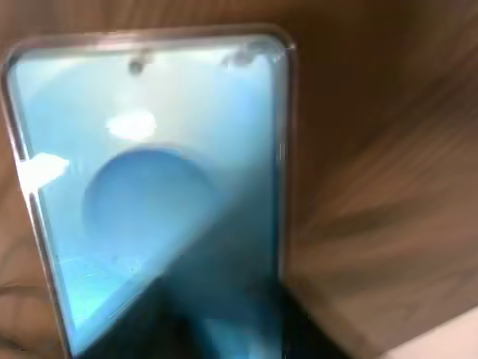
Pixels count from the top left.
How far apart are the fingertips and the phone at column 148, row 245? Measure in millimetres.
26
